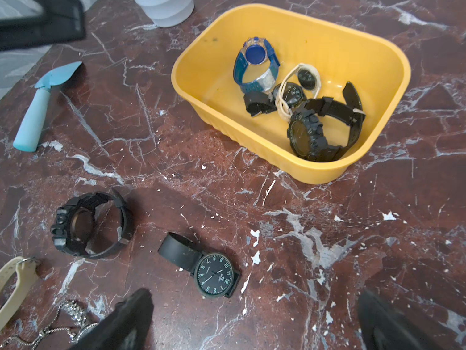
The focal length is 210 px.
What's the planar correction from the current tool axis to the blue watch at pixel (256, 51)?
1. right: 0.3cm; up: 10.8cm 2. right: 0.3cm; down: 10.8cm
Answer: 1. right: 0.3cm; up: 10.8cm
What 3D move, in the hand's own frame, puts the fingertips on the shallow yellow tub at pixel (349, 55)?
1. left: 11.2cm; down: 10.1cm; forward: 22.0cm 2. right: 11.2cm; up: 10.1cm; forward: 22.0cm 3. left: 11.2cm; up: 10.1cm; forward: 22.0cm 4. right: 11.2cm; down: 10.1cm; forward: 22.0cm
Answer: 2. right: 11.2cm; up: 10.1cm; forward: 22.0cm
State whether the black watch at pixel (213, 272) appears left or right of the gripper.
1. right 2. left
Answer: 2. left
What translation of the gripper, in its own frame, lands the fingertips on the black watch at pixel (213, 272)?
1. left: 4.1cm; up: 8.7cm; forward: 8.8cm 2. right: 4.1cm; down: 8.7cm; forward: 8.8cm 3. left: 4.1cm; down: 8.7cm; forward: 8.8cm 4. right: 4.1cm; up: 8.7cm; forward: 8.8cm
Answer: 3. left: 4.1cm; down: 8.7cm; forward: 8.8cm
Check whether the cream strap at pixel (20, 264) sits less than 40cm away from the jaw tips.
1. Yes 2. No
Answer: 1. Yes
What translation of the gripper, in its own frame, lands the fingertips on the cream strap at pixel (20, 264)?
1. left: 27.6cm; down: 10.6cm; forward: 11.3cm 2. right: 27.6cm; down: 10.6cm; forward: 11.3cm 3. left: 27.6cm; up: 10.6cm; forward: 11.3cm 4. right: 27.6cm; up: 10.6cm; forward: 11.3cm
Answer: 1. left: 27.6cm; down: 10.6cm; forward: 11.3cm
